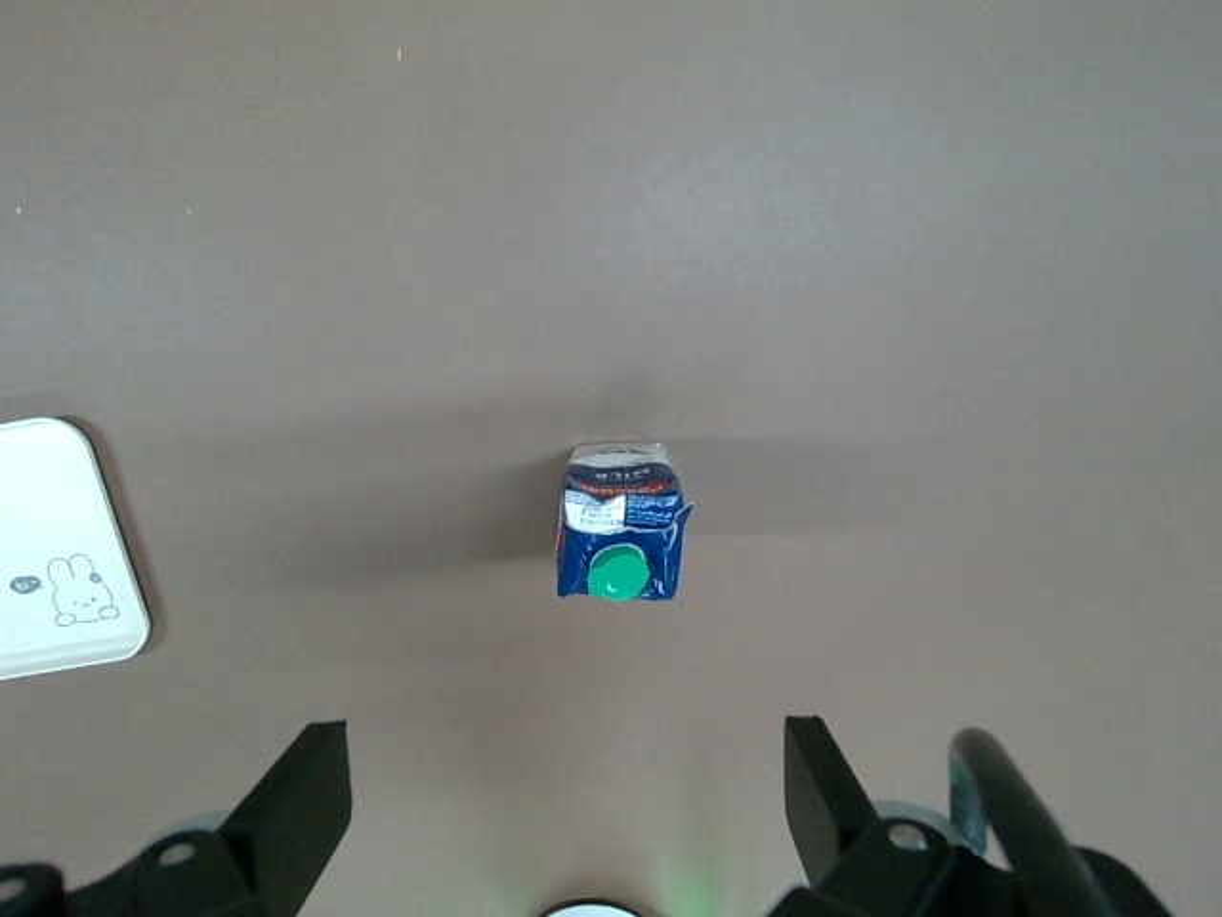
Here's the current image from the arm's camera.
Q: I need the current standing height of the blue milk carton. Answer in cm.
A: 20.7 centimeters
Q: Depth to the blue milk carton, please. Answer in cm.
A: 40.7 centimeters
